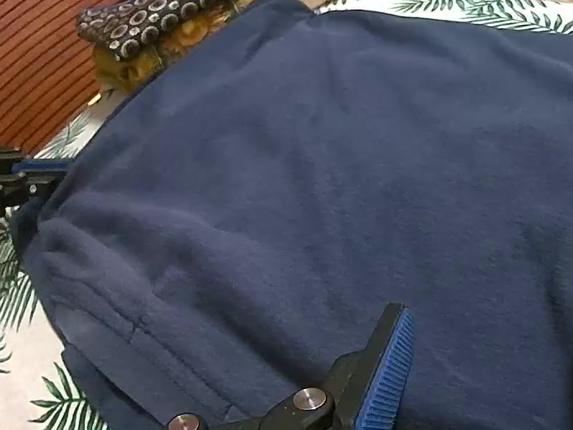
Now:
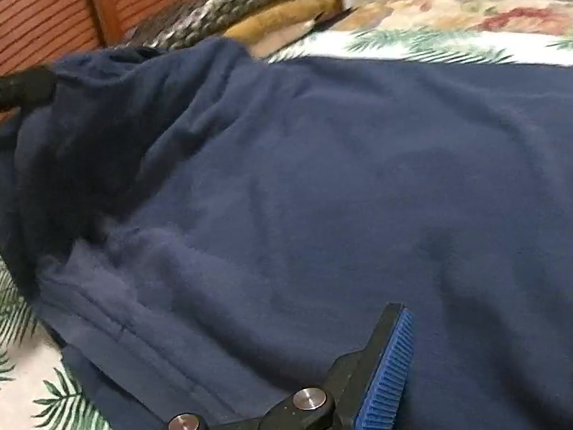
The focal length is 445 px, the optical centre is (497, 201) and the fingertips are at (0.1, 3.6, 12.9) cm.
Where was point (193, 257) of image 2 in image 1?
[223, 241]
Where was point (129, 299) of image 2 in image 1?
[144, 292]
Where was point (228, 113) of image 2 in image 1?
[269, 73]
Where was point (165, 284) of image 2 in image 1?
[188, 273]
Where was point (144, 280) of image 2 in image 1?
[162, 269]
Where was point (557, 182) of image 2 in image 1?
out of view
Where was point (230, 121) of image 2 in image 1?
[271, 83]
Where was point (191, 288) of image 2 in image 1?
[221, 283]
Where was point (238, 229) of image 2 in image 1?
[278, 208]
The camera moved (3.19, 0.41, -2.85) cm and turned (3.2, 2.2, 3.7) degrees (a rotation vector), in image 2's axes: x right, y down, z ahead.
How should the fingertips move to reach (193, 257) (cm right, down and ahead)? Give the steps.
Same point in image 1: (223, 241)
Lens distortion: too large to triangulate
Depth by eye: about 16.7 cm
Right of the camera: about -13.8 cm
Down from the camera: about 2.5 cm
From the fingertips = (right, down, depth) - fingertips = (-13.8, 2.5, 16.7) - (0.1, 3.6, 12.9) = (-13.9, -1.1, 3.8) cm
Between the fingers? no
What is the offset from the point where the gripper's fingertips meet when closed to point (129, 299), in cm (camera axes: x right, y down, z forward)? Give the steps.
Same point in image 1: (144, 292)
Lens distortion: too large to triangulate
Depth by eye: about 14.7 cm
Right of the camera: about -16.8 cm
Down from the camera: about 4.4 cm
From the fingertips = (right, down, depth) - fingertips = (-16.8, 4.4, 14.7) - (0.1, 3.6, 12.9) = (-16.9, 0.8, 1.8) cm
Between the fingers? no
